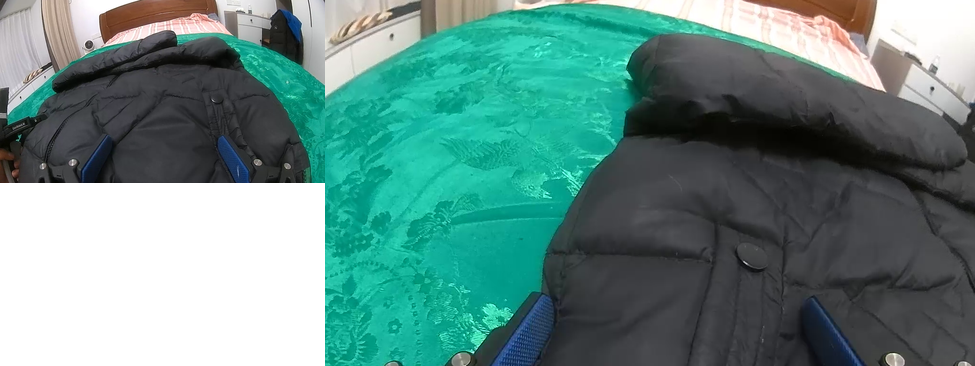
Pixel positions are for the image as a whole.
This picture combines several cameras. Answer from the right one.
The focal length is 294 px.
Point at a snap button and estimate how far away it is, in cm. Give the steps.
Position in the image: (751, 256)
Opposite edges: (735, 248), (767, 266)
Apparent size = sqrt((767 - 735)^2 + (266 - 248)^2) = 37 px
True size ≈ 1.4 cm
Depth = focal length * true size / apparent size = 294 * 1.4 / 37 = 11.1 cm
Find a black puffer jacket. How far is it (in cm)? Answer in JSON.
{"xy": [777, 232], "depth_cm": 12.4}
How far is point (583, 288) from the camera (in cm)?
9.9
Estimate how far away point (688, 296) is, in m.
0.10
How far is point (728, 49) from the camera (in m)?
0.18
